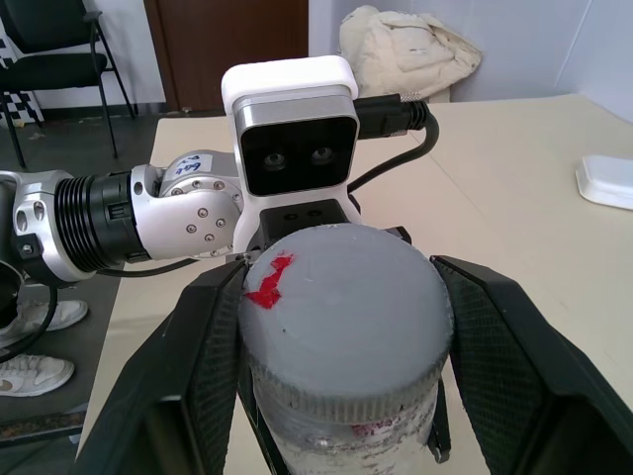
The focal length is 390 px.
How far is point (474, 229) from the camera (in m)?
0.424
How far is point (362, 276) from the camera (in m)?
0.088
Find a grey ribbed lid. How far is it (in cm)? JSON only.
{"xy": [350, 345], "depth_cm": 7.7}
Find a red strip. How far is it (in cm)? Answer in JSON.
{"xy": [267, 296], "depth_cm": 8.7}
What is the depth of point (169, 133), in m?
0.567
